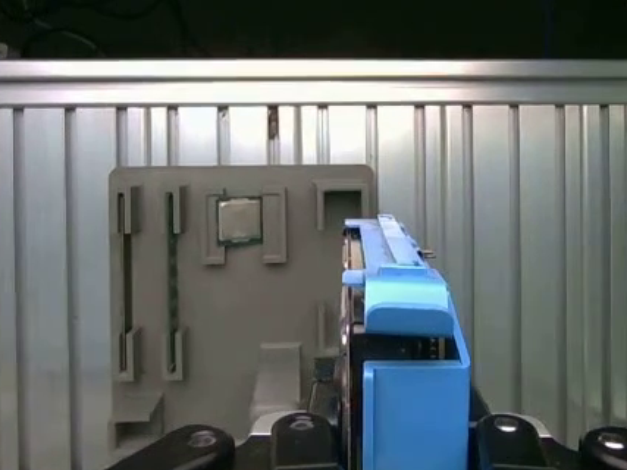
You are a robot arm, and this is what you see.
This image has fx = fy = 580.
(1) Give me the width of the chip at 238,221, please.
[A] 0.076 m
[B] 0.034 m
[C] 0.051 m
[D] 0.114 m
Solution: B
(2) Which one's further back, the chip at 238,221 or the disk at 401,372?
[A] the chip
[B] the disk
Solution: A
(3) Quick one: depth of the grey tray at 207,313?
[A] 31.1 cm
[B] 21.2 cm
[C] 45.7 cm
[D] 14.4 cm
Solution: C
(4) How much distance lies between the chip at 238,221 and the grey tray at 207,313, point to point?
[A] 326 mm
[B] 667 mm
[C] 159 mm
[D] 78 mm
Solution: D
